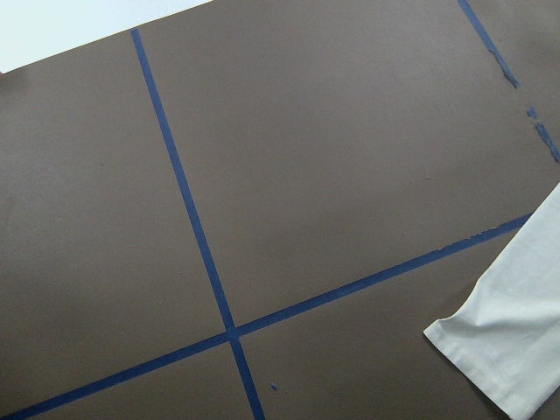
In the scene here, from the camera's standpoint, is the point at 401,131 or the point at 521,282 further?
the point at 401,131

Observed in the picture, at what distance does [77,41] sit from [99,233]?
0.257m

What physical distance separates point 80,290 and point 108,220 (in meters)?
0.080

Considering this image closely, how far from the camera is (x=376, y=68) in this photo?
0.489 m

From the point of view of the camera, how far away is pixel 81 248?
44.4 cm

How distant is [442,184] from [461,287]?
113mm

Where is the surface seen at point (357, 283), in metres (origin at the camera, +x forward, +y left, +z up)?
(0.424, -0.080, -0.074)

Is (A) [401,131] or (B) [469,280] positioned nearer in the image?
(B) [469,280]

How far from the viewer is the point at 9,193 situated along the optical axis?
0.465 meters

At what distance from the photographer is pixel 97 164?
1.543ft

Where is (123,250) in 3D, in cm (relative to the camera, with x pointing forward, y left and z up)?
(44.2, 17.0, -4.2)

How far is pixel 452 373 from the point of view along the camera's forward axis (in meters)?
0.398

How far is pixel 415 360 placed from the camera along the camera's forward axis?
40.2 cm

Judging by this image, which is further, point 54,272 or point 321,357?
point 54,272

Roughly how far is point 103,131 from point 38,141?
0.259 feet

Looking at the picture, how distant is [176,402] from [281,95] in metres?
0.352

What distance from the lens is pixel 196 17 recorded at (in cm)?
51.8

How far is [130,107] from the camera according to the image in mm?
488

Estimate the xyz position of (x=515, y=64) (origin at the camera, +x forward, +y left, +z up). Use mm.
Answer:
(483, -280, 177)

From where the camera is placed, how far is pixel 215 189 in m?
0.457

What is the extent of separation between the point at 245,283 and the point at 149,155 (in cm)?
18.6
